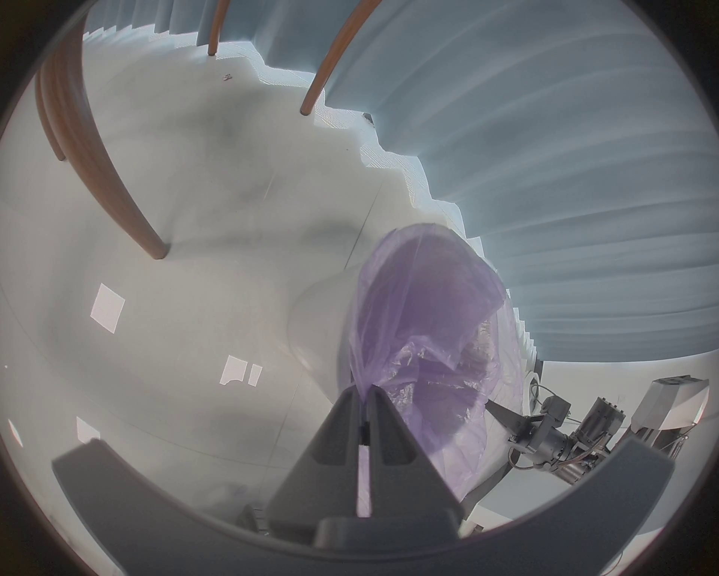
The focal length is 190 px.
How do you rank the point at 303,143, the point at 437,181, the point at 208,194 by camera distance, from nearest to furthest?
1. the point at 208,194
2. the point at 303,143
3. the point at 437,181

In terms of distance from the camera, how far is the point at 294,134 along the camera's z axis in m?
0.347

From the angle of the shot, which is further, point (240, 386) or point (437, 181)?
point (437, 181)

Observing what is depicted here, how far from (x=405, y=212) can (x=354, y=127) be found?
0.279 m

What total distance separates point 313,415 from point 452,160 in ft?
2.373

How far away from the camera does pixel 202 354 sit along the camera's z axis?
24.5cm

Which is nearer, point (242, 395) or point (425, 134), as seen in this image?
point (242, 395)

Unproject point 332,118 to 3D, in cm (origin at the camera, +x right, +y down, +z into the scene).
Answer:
(-7.0, -44.0, 40.3)

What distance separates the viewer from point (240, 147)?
0.285 meters

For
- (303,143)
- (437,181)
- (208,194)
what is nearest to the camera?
(208,194)

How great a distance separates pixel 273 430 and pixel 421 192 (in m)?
0.729

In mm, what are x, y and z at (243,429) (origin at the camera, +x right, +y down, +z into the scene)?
(-209, 254, 272)

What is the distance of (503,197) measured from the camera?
1.619ft

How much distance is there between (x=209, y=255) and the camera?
261 millimetres

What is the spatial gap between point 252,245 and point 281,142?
235mm

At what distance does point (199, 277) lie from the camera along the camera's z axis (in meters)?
0.251

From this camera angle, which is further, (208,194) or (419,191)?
(419,191)

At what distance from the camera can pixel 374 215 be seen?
449mm

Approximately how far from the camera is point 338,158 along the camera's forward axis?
0.405 metres

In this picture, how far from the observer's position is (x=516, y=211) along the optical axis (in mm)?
504

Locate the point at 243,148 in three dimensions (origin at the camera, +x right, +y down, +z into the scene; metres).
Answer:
(-0.223, -0.268, 0.288)

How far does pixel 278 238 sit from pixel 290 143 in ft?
0.721

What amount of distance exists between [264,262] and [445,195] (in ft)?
1.753
